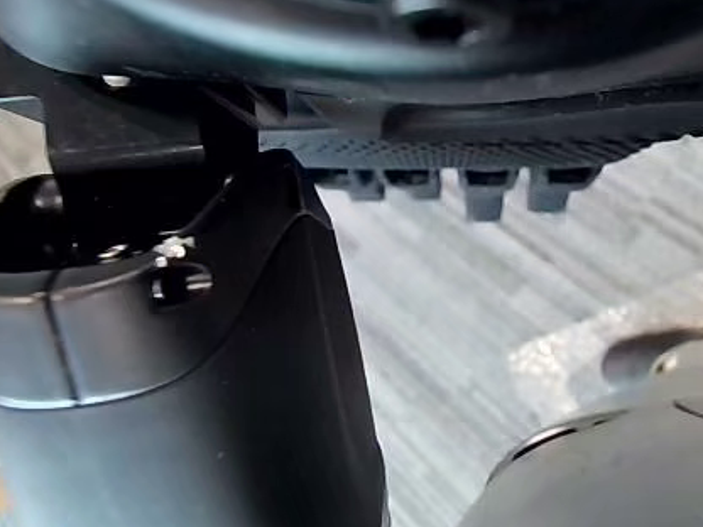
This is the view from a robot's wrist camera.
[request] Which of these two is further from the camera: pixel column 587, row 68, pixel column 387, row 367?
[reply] pixel column 387, row 367
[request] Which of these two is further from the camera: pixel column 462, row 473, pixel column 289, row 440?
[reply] pixel column 462, row 473
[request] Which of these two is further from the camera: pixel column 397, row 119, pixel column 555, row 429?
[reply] pixel column 555, row 429
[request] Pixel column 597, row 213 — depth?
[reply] 54.9 centimeters
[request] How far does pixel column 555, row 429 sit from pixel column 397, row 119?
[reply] 12.6 centimeters
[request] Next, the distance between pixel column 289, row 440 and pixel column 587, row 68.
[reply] 5.4 centimeters
